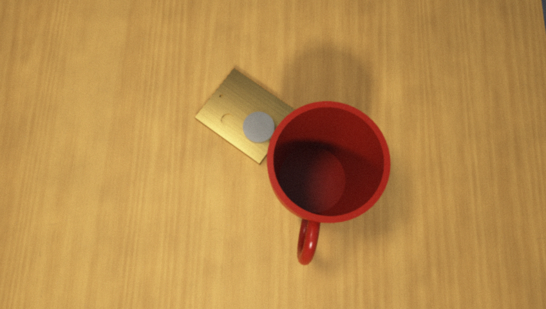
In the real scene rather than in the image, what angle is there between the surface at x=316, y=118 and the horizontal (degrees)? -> Roughly 89 degrees
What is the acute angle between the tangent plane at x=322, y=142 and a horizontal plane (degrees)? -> Roughly 84 degrees
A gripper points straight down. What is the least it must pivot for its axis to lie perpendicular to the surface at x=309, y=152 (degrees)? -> Roughly 0 degrees
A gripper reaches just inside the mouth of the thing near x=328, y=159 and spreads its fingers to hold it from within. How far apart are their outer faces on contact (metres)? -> Roughly 0.08 m
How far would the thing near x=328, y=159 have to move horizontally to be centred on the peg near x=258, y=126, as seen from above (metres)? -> Roughly 0.08 m
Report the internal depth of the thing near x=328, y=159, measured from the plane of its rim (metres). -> Roughly 0.11 m
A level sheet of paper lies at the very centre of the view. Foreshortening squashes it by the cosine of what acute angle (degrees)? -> Roughly 11 degrees
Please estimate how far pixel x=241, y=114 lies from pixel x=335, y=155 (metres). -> Roughly 0.11 m
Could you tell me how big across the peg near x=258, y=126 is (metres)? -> Roughly 0.03 m
